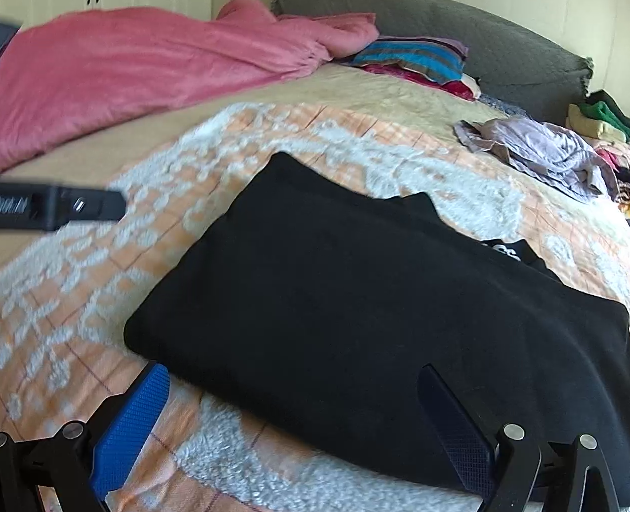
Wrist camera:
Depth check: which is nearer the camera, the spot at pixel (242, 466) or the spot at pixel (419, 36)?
The spot at pixel (242, 466)

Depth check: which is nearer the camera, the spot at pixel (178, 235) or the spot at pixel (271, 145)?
The spot at pixel (178, 235)

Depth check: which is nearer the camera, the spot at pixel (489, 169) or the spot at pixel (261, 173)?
The spot at pixel (261, 173)

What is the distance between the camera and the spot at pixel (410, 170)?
40.9 cm

